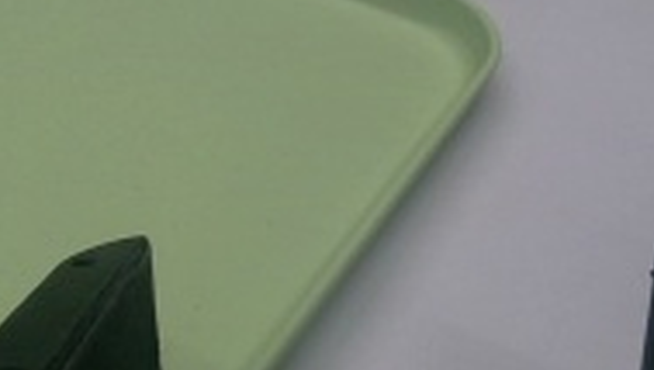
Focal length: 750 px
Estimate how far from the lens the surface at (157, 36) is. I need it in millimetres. Roughly 235 millimetres from the viewpoint.
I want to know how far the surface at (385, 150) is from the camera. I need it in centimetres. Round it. Approximately 21 centimetres.
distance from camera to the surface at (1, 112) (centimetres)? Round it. 20 centimetres, roughly.
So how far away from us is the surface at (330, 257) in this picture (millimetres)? 177 millimetres.
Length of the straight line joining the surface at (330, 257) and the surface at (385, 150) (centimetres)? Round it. Best guess: 4 centimetres.
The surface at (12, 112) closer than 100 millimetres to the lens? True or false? False.
